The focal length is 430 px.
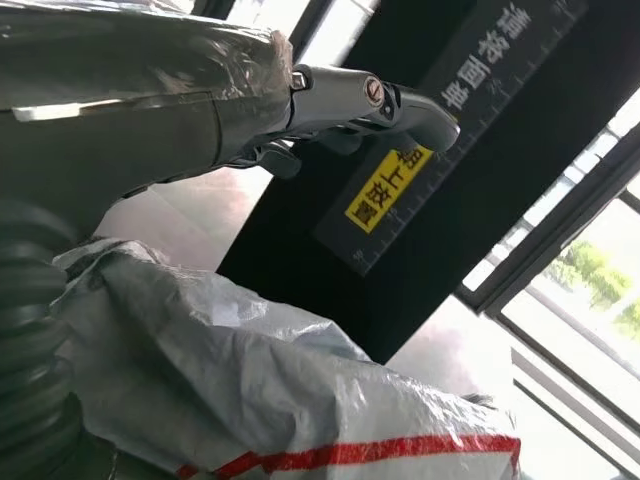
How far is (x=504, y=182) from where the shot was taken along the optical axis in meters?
0.239

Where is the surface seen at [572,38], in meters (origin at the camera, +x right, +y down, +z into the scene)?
(0.129, -0.103, 0.211)

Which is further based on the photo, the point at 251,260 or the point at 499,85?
the point at 251,260

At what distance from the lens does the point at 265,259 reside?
316mm

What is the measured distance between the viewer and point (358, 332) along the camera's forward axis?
298 millimetres

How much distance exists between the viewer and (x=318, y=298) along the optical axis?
0.306 meters

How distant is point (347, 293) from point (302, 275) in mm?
35

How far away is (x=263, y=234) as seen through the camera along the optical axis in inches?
12.26

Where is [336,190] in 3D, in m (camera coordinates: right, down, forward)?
(0.011, -0.032, 0.281)

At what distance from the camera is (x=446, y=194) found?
25.3cm

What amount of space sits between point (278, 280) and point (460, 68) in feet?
0.605

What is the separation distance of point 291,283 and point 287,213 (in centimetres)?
5.1

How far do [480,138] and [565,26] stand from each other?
0.221ft

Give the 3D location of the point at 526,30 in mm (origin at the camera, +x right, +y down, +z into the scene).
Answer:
(108, -110, 218)

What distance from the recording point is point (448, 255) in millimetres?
261

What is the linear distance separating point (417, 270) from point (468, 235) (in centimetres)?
3.9

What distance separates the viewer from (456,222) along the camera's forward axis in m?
0.254

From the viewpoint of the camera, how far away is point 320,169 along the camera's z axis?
0.282 metres

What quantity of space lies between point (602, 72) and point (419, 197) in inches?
4.49

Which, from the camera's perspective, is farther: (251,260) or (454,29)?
(251,260)
